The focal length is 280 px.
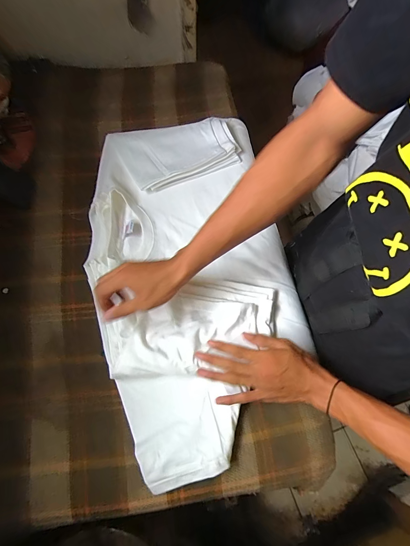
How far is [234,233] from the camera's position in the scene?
398 millimetres

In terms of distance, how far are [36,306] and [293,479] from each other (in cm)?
53.9

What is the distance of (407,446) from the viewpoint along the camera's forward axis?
312 millimetres

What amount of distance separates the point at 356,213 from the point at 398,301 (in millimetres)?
94

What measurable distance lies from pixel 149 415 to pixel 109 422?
0.066 meters

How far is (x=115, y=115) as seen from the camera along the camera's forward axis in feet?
2.641

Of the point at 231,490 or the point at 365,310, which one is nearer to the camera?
the point at 365,310

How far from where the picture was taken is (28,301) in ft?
1.790

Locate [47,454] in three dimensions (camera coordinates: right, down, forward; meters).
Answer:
(-0.246, 0.282, 0.436)

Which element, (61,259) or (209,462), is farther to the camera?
(61,259)

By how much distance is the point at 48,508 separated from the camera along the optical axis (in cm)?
41.1

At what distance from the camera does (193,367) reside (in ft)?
1.519

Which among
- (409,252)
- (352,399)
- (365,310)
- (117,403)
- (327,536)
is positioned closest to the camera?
(409,252)

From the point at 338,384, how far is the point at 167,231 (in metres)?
0.420

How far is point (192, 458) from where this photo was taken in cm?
42.5

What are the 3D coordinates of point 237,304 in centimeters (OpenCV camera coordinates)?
(5.7, 5.5, 49.5)

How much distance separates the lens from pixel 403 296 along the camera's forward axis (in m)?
0.257

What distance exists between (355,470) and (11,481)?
1205 millimetres

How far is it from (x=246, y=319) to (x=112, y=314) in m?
0.230

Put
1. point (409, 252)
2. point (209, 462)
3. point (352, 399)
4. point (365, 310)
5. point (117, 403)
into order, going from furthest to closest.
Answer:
point (117, 403), point (209, 462), point (352, 399), point (365, 310), point (409, 252)

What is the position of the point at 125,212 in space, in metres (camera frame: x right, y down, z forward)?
(-0.168, -0.127, 0.593)

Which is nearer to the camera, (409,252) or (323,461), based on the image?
(409,252)

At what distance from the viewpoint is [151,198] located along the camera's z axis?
63.5cm
